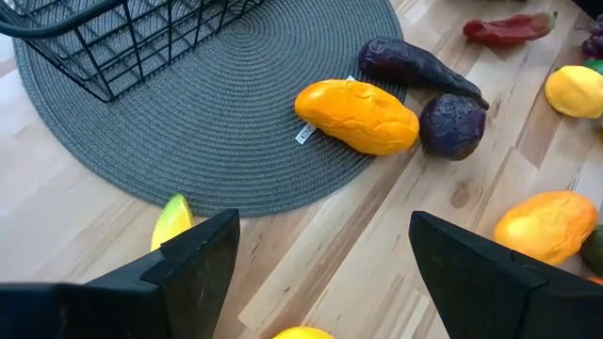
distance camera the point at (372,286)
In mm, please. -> ~266 millimeters.
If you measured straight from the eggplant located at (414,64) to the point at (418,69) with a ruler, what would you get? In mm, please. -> ~8 millimeters.
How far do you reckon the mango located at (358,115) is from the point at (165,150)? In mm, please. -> ~163 millimeters.
